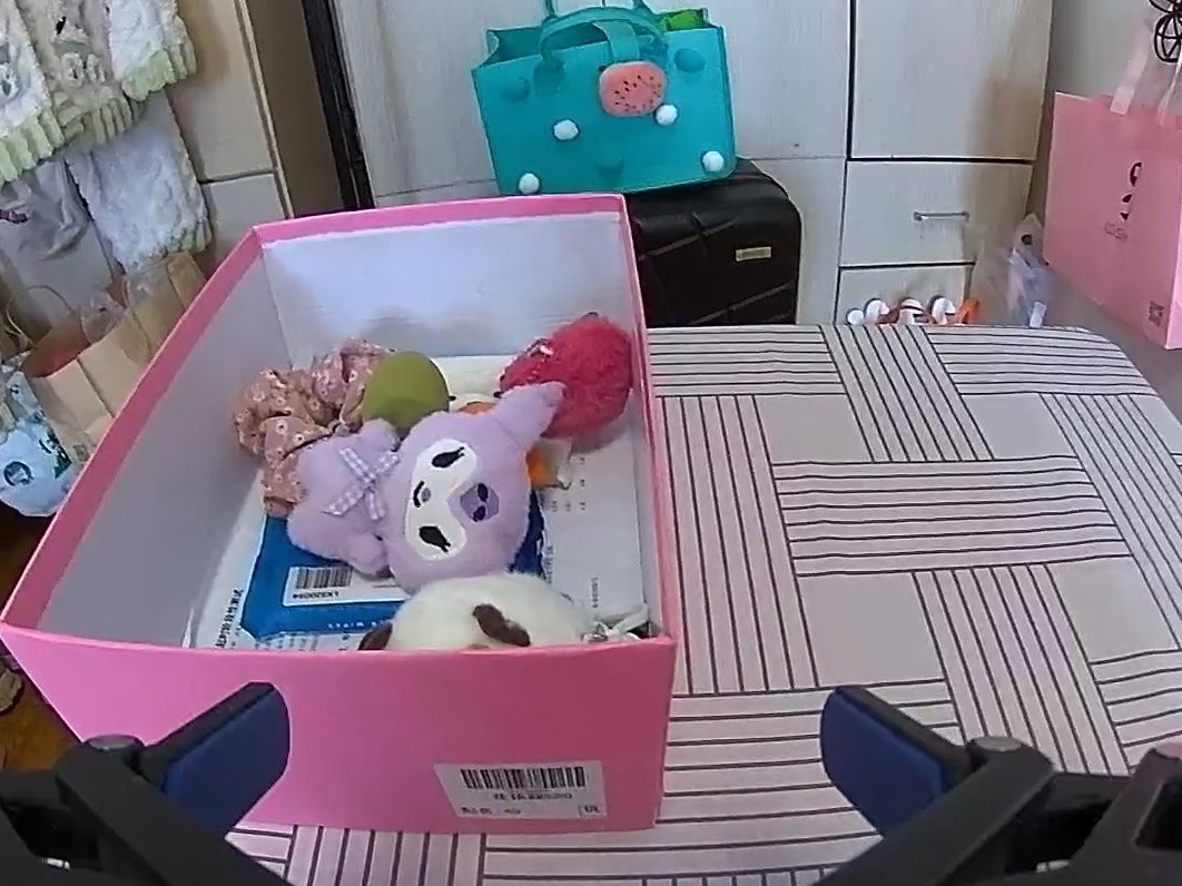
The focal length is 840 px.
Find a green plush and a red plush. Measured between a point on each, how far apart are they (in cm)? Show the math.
Green plush: pixel (404, 386), depth ≈ 36.6 cm
Red plush: pixel (582, 358), depth ≈ 38.0 cm
Difference in the image plane ≈ 8.1 cm
Depth difference = 38.0 - 36.6 = 1.4 cm
Straight-line distance = √(difference in the image plane² + depth difference²) = √(8.1² + 1.4²) = 8.2 cm
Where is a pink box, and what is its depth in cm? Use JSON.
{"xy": [365, 737], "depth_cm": 23.0}
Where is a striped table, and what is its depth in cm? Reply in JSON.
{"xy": [988, 525], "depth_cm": 36.8}
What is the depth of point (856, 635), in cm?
33.1
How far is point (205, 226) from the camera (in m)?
1.207
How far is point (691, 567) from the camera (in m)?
0.369
